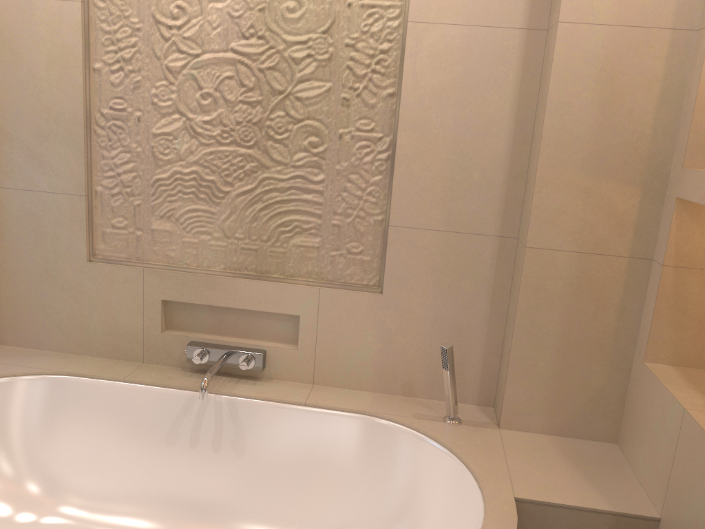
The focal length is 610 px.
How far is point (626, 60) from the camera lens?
1.69 m

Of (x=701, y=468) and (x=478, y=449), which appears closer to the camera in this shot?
(x=701, y=468)

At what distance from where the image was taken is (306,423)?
2.04m

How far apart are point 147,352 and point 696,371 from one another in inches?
71.3

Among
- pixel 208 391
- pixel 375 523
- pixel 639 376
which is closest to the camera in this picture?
pixel 639 376

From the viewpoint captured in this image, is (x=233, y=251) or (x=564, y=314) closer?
(x=564, y=314)

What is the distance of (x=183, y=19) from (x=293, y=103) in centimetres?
45

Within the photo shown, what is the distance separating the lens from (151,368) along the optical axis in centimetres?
222

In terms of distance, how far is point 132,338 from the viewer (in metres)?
2.24

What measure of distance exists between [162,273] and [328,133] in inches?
30.3

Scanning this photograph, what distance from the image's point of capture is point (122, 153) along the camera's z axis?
212 centimetres

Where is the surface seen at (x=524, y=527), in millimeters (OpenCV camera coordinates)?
(457, 700, 1623)

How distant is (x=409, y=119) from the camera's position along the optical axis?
6.39 ft

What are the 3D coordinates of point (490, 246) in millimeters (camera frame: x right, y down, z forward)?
(453, -60, 2004)

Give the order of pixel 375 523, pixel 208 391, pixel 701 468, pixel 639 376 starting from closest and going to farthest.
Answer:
1. pixel 701 468
2. pixel 639 376
3. pixel 375 523
4. pixel 208 391

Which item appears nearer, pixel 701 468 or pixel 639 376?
pixel 701 468

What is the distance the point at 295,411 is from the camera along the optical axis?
2044 millimetres

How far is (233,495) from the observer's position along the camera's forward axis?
6.60 ft

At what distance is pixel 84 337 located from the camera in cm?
227

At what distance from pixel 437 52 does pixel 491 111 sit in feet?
0.82

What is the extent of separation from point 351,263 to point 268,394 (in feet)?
1.73

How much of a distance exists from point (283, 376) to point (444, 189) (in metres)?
0.87

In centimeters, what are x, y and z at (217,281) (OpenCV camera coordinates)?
(-47, 6, 215)
